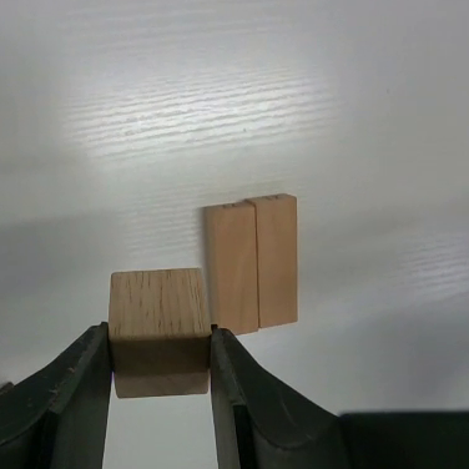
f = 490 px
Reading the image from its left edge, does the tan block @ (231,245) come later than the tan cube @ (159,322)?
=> Yes
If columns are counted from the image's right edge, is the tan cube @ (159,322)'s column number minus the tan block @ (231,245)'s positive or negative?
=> Positive
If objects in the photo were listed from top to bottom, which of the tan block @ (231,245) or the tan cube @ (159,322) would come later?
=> The tan cube
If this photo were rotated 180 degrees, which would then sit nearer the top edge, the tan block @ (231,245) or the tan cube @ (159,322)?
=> The tan cube
